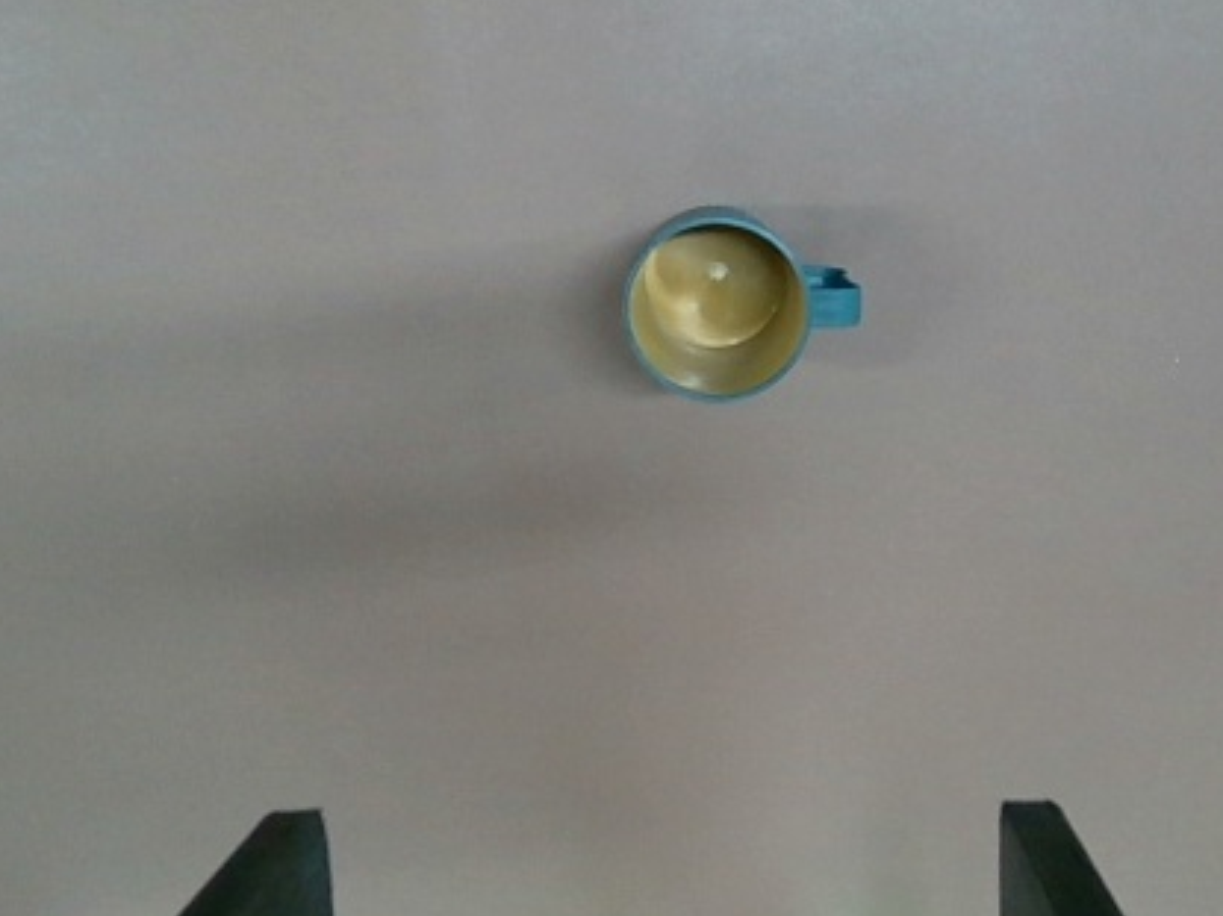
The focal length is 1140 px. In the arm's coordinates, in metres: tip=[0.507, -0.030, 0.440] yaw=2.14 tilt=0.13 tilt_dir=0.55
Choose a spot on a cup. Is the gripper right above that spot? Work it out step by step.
Cup: pixel (723, 304)
Where the gripper would land: (713, 318)
Error right in the image ≈ 0.005 m
Error up in the image ≈ 0.008 m
Image right, in the arm's axes = (cos(yaw), sin(yaw)) = (cos(2.14), sin(2.14)) = (-0.539, 0.842)
Image up, in the arm's axes = (-sin(yaw), cos(yaw)) = (-0.842, -0.539)
Move = error right × image right + error up × image up = 0.005 × (-0.539, 0.842) + 0.008 × (-0.842, -0.539) = (-0.009, 0.000) m
Goal = tip + move = (0.507, -0.030) + (-0.009, 0.000) = (0.498, -0.030) m
Length of the move = √((-0.009)² + 0.000²) = 0.009 m
Lined up (within 0.02 m)? 0.009 < 0.02, so yes
